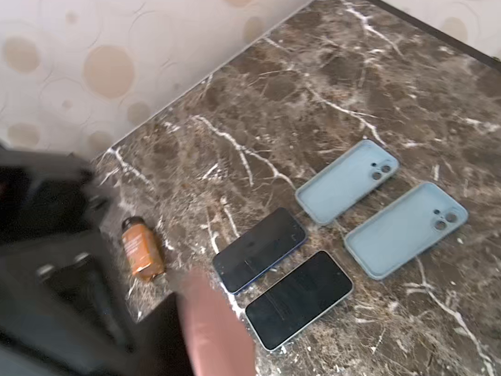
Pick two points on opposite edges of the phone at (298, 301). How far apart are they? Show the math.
Physical size ≈ 7.0 cm
Edge pixels: (281, 279), (313, 321)
Apparent size = √((313 - 281)² + (321 - 279)²) = 53 px
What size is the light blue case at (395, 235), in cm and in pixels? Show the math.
Physical size ≈ 15.5 cm
Edge pixels: (357, 261), (451, 197)
Apparent size = √((451 - 357)² + (261 - 197)²) = 114 px
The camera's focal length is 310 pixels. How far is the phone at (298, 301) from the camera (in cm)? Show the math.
Depth = focal length · physical size / apparent size = 310 · 7.0 / 53 = 40.9 cm
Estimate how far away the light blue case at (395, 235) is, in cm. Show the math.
Depth = focal length · physical size / apparent size = 310 · 15.5 / 114 = 42.1 cm
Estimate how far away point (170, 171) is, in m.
0.62
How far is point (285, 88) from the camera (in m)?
0.62
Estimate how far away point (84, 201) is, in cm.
15.5
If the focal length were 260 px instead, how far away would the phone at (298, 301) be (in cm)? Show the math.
Depth = focal length · physical size / apparent size = 260 · 7.0 / 53 = 34.3 cm
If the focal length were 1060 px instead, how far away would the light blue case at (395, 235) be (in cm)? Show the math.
Depth = focal length · physical size / apparent size = 1060 · 15.5 / 114 = 144.1 cm
